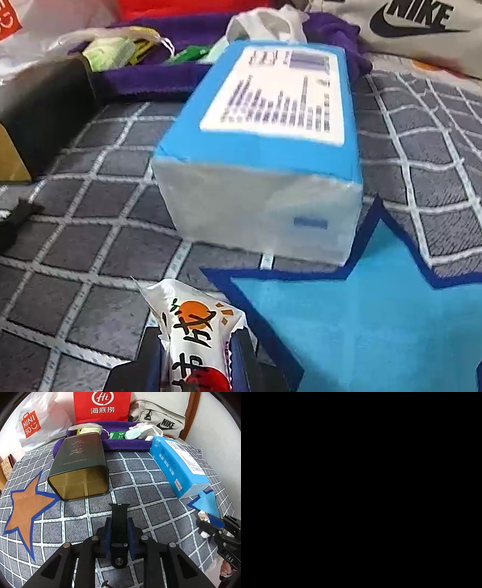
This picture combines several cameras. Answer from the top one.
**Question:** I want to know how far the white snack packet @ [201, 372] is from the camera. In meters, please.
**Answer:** 0.093 m

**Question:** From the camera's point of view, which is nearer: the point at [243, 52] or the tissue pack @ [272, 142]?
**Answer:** the tissue pack @ [272, 142]

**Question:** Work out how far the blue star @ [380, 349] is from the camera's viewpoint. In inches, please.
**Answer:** 4.8 in

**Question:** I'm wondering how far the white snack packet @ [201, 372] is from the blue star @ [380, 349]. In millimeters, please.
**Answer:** 77 mm

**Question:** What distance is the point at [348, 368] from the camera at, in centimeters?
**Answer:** 11.7 cm

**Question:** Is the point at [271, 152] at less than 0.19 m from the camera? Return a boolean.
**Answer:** true

